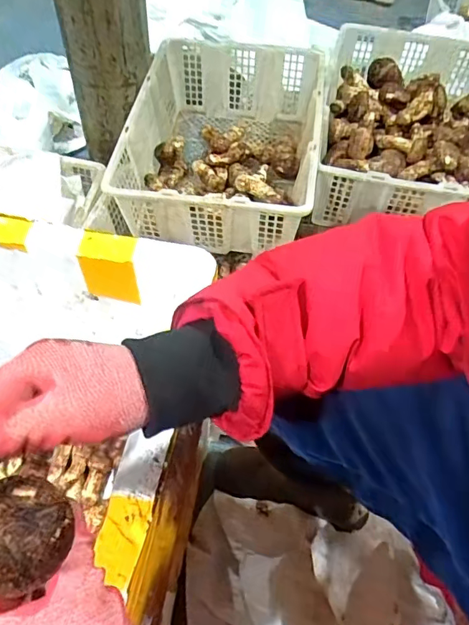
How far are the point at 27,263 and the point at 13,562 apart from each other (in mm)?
360

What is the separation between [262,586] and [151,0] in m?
1.426

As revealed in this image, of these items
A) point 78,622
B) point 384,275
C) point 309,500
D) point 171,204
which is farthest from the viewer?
point 171,204

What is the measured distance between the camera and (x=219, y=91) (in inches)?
42.02

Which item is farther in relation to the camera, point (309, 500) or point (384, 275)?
point (309, 500)

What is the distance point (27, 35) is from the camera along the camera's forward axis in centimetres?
150.4

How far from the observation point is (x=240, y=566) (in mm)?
730

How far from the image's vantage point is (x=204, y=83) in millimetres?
1063

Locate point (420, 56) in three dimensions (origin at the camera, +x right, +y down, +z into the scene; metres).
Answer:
(0.399, -0.549, 1.024)

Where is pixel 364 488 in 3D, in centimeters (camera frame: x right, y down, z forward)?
(11.7, 15.9, 44.5)

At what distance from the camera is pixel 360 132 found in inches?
34.67

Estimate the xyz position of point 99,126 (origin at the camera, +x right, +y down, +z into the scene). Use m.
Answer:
(-0.277, -0.384, 0.985)

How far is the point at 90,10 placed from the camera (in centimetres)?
80.5

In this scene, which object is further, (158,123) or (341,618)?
(158,123)

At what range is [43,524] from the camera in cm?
23.1

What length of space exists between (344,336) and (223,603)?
1.871 ft

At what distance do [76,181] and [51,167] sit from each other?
5.8cm

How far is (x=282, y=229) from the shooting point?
814 millimetres

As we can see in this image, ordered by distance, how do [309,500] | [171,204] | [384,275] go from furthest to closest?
[171,204], [309,500], [384,275]

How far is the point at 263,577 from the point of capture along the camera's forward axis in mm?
705

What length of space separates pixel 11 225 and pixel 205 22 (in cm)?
107.1

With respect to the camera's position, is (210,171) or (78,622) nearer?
(78,622)

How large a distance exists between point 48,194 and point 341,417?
0.871 metres
